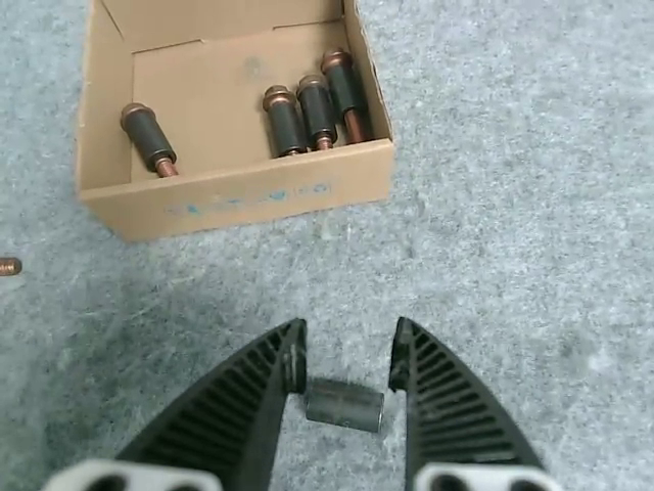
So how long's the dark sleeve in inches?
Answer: I'd guess 1.4 in.
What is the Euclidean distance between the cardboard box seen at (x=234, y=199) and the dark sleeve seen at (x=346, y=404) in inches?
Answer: They're about 4.5 in apart.
